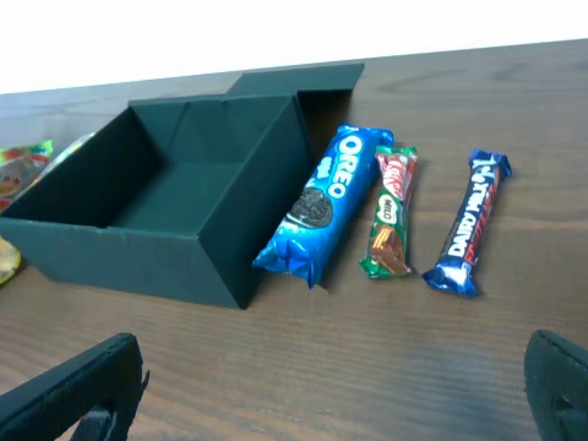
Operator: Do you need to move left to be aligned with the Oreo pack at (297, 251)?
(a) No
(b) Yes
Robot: (b)
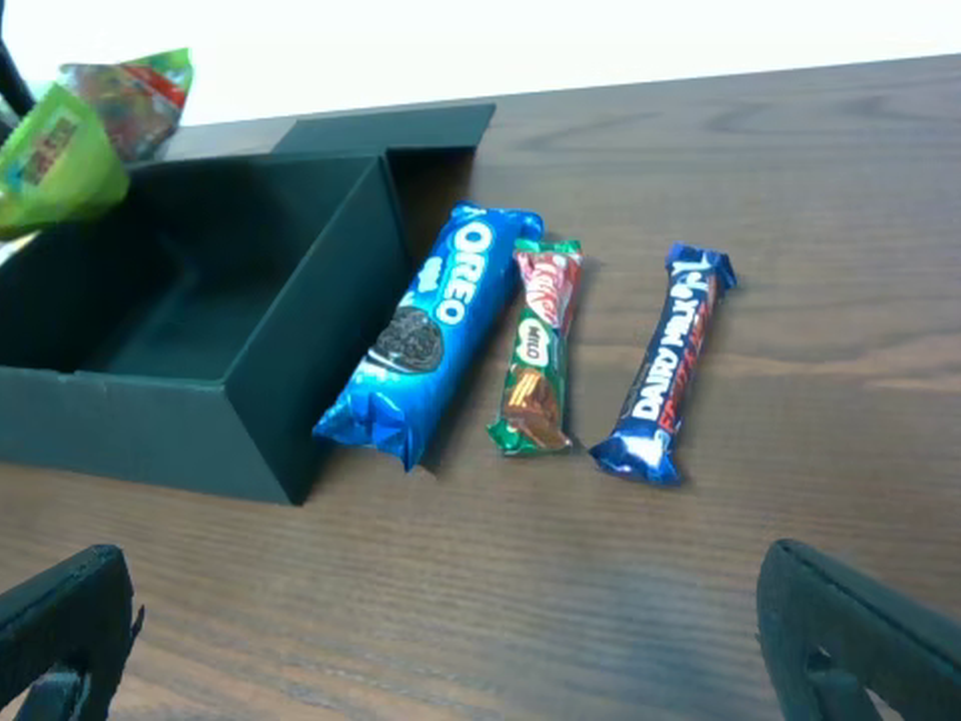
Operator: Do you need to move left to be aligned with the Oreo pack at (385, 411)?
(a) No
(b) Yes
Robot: (b)
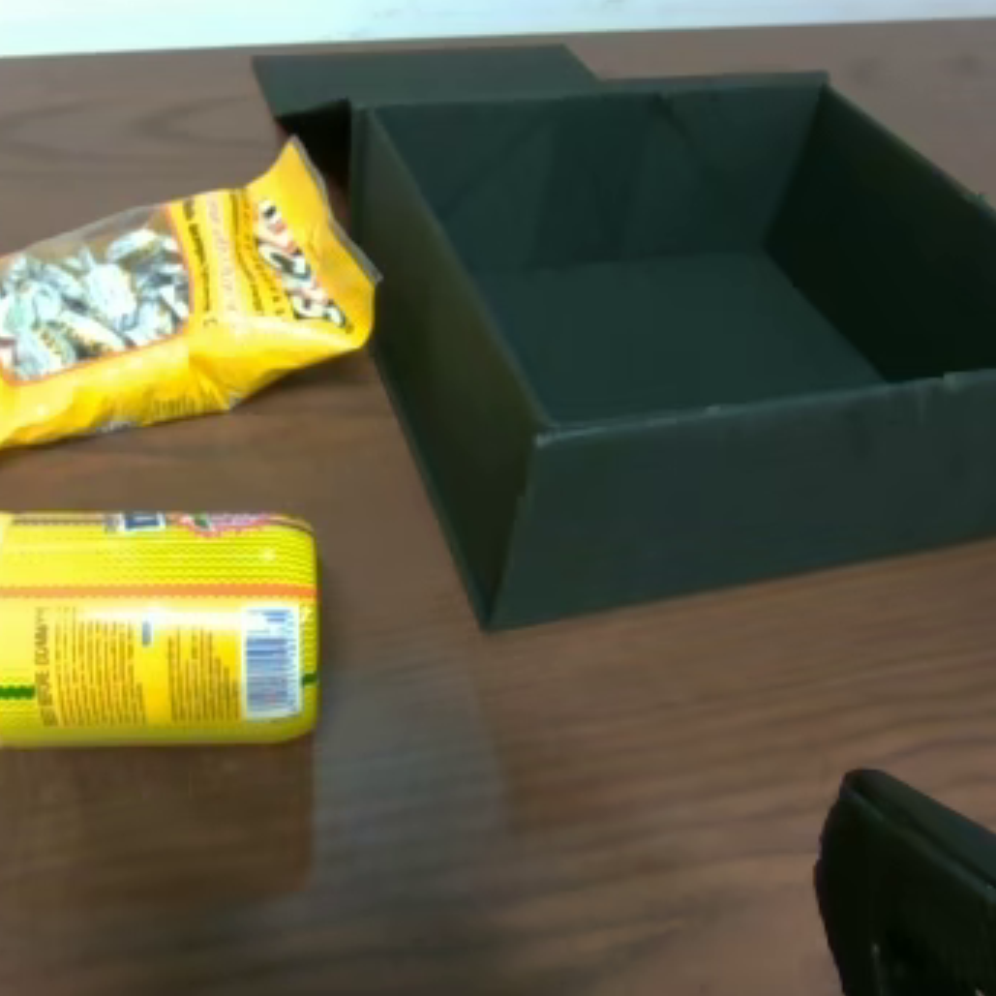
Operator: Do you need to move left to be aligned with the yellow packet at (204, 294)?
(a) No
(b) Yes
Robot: (b)
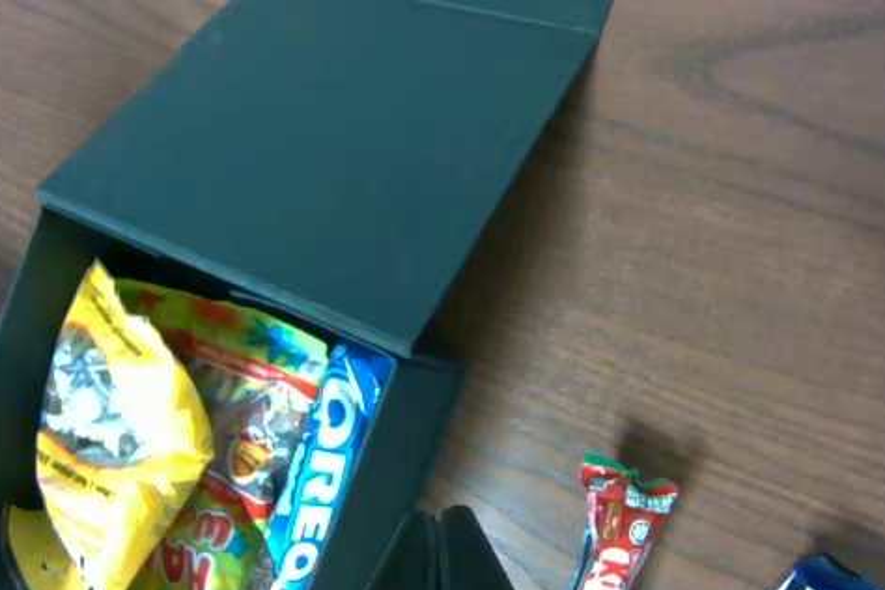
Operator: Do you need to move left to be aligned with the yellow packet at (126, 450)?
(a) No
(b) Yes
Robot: (b)
